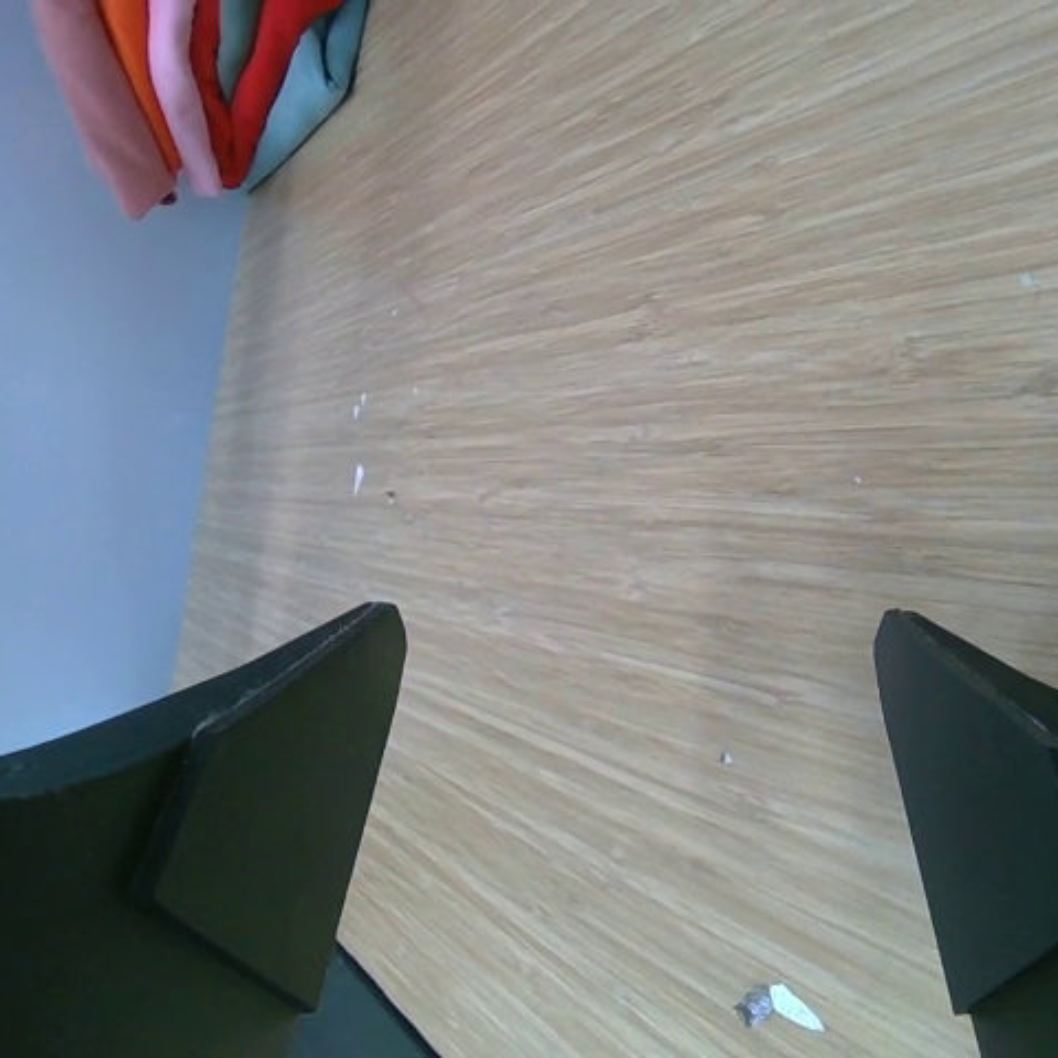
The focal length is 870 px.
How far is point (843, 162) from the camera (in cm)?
22.9
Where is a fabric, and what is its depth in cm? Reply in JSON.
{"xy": [113, 131], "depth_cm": 55.7}
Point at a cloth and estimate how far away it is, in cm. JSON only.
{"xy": [325, 60], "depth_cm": 54.0}
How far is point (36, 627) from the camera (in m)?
0.711
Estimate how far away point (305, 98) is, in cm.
56.2
